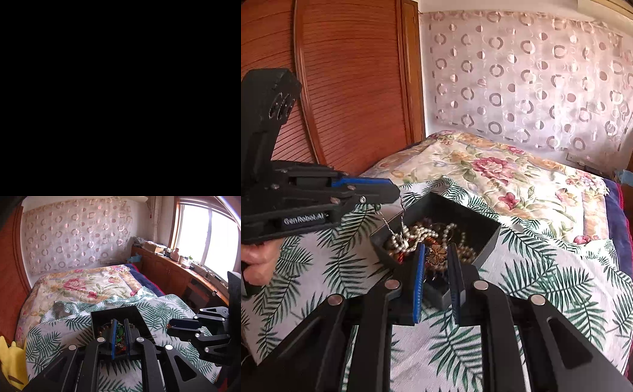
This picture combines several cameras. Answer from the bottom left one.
Prompt: Can you tell if pixel x=61, y=230 is more than 60 centimetres away from the camera? Answer yes or no.
Response: yes

Prompt: Could you estimate how far pixel x=48, y=326 is from the camera? A rough figure will do. Reply in plain English.
Response: The camera is separated from pixel x=48, y=326 by 23 centimetres.

Prompt: How far away from the viewer does pixel x=99, y=253 sit? A rough figure will do. Reply in plain English.
Response: The scene depth at pixel x=99, y=253 is 180 centimetres.

